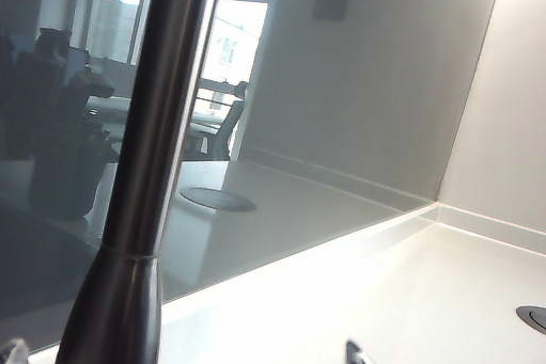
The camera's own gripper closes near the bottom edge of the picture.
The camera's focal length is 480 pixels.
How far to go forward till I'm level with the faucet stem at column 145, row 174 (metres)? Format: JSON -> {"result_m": 0.095}
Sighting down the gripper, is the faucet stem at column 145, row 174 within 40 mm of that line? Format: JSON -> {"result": true}
